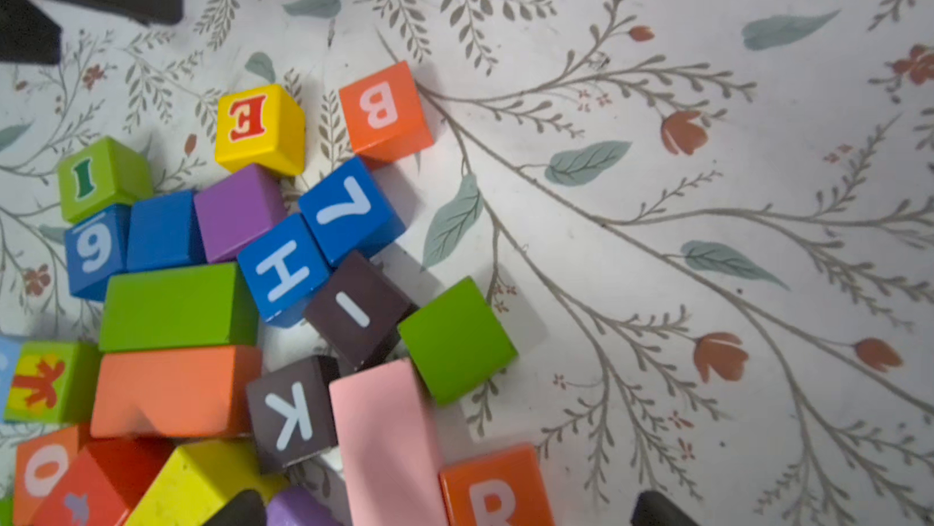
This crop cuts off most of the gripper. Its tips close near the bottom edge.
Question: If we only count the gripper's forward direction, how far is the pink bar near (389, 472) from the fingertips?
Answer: To be level with the pink bar near (389, 472), the gripper must still advance 2.2 centimetres.

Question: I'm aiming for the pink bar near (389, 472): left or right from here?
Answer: From the hand's current position, the pink bar near (389, 472) is to the left.

